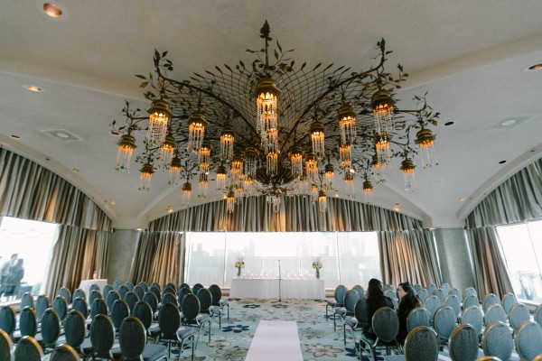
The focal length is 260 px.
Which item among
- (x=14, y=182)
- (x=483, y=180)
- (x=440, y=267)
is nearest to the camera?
(x=14, y=182)

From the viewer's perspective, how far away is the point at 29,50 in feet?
10.7

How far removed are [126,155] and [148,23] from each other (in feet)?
5.62

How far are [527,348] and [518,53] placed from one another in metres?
3.33

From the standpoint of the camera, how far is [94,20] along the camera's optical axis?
2.86 m

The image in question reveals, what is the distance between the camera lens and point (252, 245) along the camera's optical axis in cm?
1109

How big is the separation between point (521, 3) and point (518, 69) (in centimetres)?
137

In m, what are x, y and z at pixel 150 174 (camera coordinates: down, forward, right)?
(-0.11, 4.66, -2.16)

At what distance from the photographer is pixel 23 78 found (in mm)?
3750

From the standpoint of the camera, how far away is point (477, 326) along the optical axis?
3.60 meters

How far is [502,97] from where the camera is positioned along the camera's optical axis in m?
4.34

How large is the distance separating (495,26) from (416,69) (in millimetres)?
908

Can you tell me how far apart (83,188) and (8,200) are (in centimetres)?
209

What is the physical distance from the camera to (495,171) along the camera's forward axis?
7.40m

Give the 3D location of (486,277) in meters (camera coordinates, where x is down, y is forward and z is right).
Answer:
(3.23, 8.66, 7.16)

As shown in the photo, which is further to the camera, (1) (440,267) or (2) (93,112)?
(1) (440,267)

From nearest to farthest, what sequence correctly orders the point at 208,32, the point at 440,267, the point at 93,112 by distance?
the point at 208,32, the point at 93,112, the point at 440,267

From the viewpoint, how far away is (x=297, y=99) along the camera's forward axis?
4.44 metres

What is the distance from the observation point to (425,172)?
739 cm

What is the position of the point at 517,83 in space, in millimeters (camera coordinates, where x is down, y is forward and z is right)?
(-1497, 4016, 3794)

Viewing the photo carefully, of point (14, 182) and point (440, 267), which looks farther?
point (440, 267)

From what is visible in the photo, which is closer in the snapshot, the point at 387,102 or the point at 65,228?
the point at 387,102

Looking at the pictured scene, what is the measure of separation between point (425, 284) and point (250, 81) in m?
10.4
